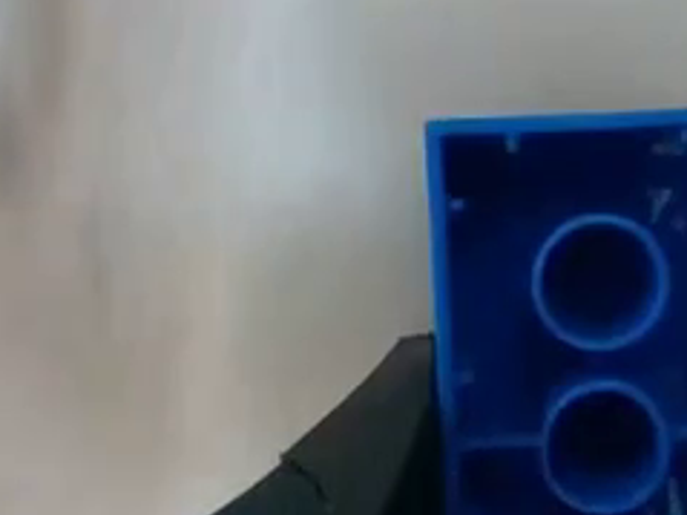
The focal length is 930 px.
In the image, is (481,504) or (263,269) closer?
(481,504)

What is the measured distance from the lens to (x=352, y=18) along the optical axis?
105mm

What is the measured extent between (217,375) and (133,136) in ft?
0.10

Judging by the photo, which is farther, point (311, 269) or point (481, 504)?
point (311, 269)

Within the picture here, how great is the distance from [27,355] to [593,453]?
0.07 meters

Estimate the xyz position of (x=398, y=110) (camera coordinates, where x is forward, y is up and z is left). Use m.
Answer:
(0.106, 0.017, -0.006)

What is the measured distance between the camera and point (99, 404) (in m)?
0.12

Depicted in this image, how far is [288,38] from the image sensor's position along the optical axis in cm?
10.6

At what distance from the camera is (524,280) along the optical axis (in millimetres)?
84

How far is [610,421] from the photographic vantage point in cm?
8.5

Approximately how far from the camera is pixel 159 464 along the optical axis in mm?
117

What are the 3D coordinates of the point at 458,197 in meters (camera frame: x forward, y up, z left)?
(0.085, 0.006, -0.011)

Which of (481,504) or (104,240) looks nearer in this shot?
(481,504)

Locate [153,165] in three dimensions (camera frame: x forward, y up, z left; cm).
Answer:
(11.1, 1.1, 2.1)

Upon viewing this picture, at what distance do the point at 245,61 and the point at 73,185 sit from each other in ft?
0.08

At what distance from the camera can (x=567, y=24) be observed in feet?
0.33

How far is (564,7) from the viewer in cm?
10.1

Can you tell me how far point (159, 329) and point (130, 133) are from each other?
23mm

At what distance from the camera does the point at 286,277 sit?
11.1cm

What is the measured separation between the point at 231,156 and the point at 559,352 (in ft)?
0.15
